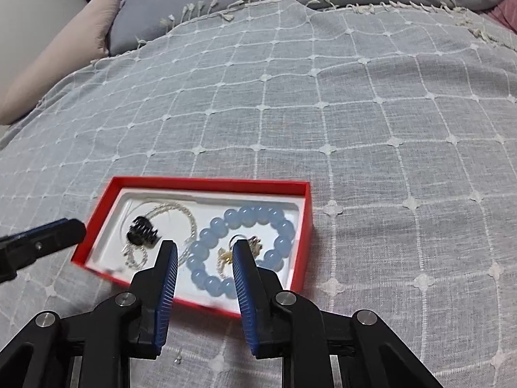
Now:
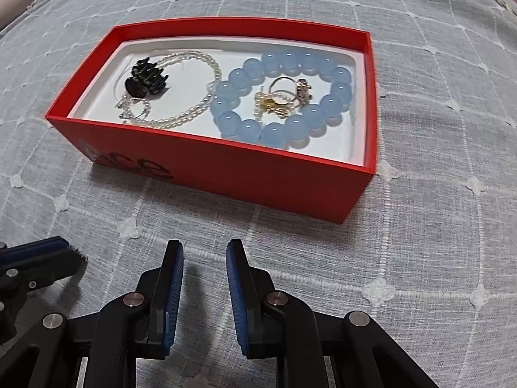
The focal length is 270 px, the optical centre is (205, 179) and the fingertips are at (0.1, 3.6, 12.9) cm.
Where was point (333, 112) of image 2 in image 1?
[274, 262]
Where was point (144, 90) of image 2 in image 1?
[142, 240]
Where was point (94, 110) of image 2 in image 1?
[106, 254]
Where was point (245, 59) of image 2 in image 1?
[212, 217]
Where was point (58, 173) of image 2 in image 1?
[85, 289]
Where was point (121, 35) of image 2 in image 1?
[120, 183]
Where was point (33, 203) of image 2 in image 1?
[67, 311]
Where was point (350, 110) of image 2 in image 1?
[290, 256]
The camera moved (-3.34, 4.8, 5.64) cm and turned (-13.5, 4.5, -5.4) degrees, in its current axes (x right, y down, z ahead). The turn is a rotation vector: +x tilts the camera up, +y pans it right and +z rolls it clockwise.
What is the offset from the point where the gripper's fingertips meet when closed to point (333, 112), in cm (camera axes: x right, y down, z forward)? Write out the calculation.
Same point in image 1: (274, 262)
Lens distortion: too large to triangulate
Depth ≈ 11.4 cm
Right of the camera ≈ 6.0 cm
Down from the camera ≈ -3.2 cm
From the fingertips = (right, down, depth) − fingertips = (6.0, -3.2, 11.4) − (0.1, 3.6, 12.9) = (5.9, -6.8, -1.5) cm
Between the fingers? no
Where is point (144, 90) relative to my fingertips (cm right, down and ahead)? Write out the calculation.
Same point in image 1: (142, 240)
Lens distortion: too large to triangulate
Depth ≈ 15.6 cm
Right of the camera ≈ -3.8 cm
Down from the camera ≈ -5.4 cm
From the fingertips = (right, down, depth) − fingertips = (-3.8, -5.4, 15.6) − (0.1, 3.6, 12.9) = (-3.9, -9.0, 2.7) cm
Between the fingers? no
